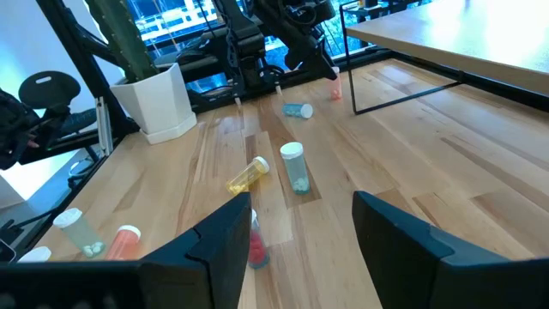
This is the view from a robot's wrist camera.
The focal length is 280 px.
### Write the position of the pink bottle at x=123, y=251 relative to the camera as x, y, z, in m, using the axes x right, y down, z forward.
-0.181, 0.112, 0.317

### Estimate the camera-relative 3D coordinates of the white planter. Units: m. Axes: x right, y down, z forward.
-0.256, -0.111, 0.555

